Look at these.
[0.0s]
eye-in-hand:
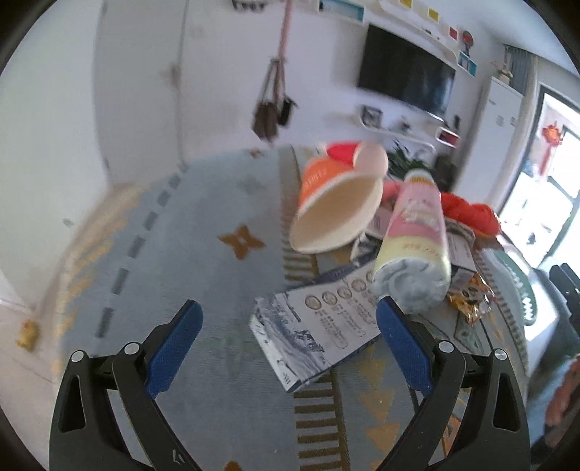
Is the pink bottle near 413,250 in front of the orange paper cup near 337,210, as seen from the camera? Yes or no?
Yes.
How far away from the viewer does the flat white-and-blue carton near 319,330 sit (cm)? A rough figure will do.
12 centimeters.
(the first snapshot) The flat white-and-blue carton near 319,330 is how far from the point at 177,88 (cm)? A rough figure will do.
176 centimeters.
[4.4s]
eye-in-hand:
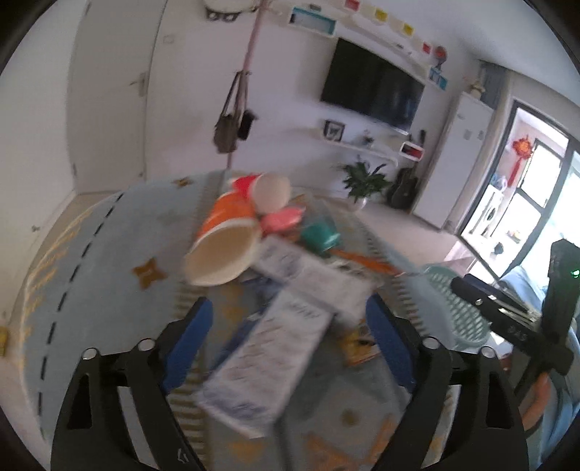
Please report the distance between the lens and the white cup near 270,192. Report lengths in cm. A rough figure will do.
26 centimeters.
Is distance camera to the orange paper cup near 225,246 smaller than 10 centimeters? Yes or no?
No.
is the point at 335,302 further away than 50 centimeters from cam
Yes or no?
No.
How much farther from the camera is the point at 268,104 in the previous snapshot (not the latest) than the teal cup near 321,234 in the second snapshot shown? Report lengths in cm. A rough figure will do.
89 centimeters.
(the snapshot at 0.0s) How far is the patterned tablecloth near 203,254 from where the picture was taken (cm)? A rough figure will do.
19 centimeters.
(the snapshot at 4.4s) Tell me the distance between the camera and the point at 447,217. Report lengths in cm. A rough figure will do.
221 centimeters.
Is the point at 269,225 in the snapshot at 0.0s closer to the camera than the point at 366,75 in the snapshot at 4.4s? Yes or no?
Yes.
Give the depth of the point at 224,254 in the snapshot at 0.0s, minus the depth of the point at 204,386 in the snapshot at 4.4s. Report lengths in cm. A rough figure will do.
7 centimeters.
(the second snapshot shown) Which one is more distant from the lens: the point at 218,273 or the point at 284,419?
The point at 218,273.
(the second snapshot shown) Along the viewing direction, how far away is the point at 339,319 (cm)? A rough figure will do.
20 centimeters.
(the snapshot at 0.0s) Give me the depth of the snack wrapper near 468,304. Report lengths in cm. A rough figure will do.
17 centimeters.
